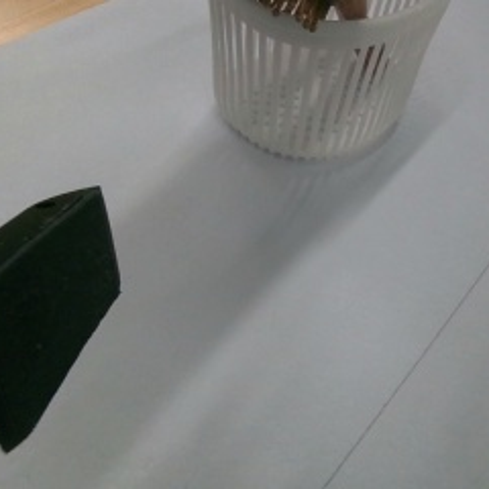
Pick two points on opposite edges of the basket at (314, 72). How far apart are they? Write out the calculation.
Physical size ~ 10.8 cm
Opposite edges: (214, 80), (414, 80)
Size in pixels = 414 - 214 = 200 px
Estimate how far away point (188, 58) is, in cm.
28.8
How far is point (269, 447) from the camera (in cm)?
17.8
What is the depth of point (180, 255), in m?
0.21
